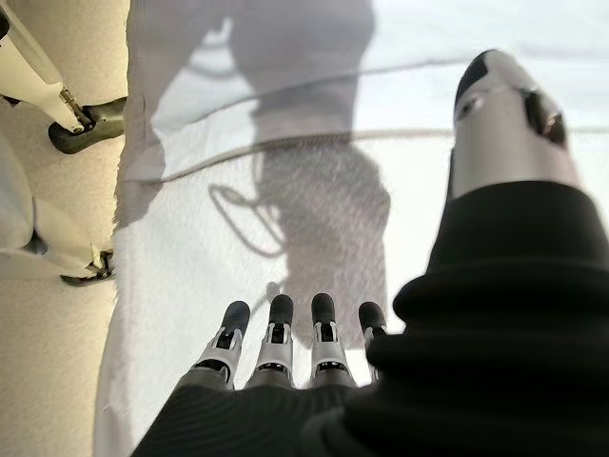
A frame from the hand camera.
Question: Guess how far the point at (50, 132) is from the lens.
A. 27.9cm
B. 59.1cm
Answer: B

